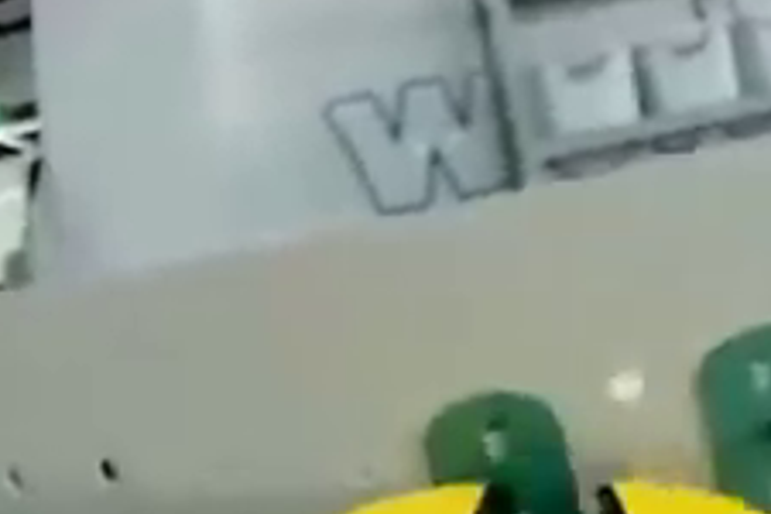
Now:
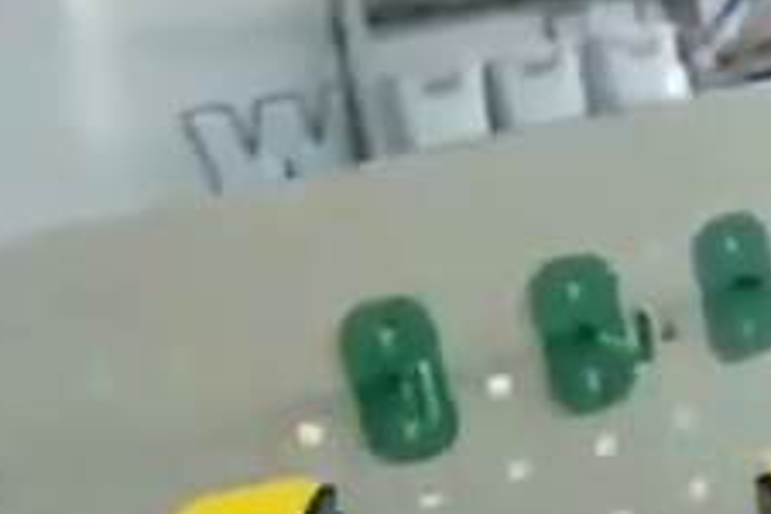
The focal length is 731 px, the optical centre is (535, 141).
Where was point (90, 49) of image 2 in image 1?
[227, 42]
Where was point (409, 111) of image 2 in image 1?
[556, 96]
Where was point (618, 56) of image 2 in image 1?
[769, 36]
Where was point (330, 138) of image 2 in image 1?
[477, 123]
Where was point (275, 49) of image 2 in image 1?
[417, 35]
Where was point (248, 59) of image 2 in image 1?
[390, 46]
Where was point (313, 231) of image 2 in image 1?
[382, 300]
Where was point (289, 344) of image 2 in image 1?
[351, 453]
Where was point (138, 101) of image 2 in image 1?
[278, 91]
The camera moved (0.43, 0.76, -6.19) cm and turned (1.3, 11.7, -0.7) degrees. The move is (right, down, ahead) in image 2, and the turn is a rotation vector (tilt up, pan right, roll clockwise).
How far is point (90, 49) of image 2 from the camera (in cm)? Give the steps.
Match in image 1: (227, 42)
Lens distortion: too large to triangulate
Depth ≈ 222.5 cm
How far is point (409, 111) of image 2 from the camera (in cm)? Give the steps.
Match in image 1: (556, 96)
Lens distortion: small
Without the rotation = (556, 96) rotated by (-1.3, -11.7, 0.7) degrees = (406, 111)
Parallax in x = 406 − 409 = -3 px, too small to triangulate
Depth ≈ 204.1 cm
